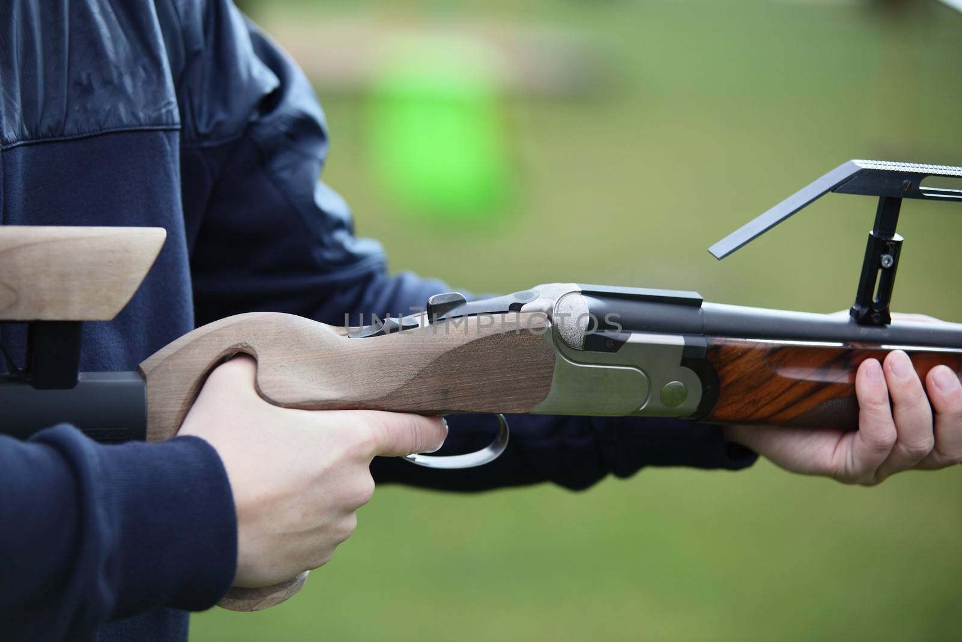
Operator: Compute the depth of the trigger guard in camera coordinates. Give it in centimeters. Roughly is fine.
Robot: 61
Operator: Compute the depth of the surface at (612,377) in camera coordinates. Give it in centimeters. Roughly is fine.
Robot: 56
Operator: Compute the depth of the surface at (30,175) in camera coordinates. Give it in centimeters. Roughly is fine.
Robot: 53
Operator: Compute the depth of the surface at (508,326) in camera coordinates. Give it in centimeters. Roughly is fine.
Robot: 54
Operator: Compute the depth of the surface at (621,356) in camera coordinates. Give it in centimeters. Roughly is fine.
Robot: 55
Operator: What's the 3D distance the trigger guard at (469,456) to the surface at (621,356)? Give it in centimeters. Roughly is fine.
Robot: 10
